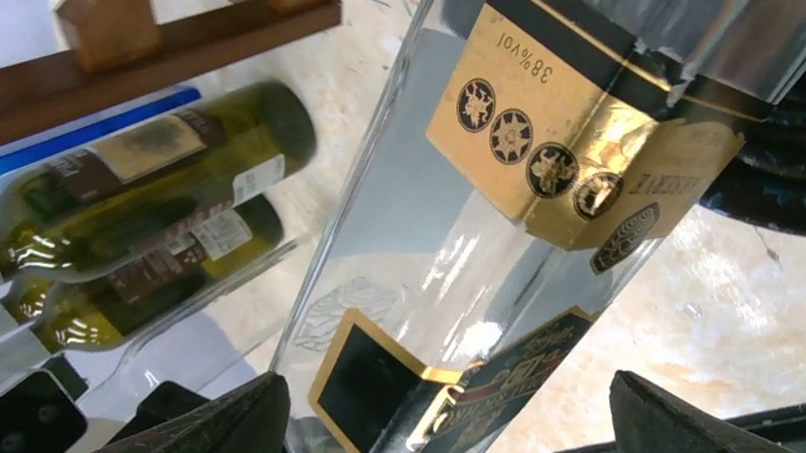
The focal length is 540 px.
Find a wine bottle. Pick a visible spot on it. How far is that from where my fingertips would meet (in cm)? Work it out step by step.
Where the fingertips would meet: pixel (449, 376), depth ≈ 14.9 cm
Wine bottle: pixel (92, 208), depth ≈ 31.7 cm
Ahead = object depth - fingertip depth = 31.7 - 14.9 = 16.8 cm
Right of the fingertips ≈ -21.8 cm
Down from the fingertips ≈ -7.6 cm
Distance = √(ahead² + right² + down²) = √(16.8² + (-21.8)² + (-7.6)²) = 28.6 cm
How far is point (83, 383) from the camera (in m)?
0.27
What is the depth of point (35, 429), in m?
0.24
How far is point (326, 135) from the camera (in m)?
0.42
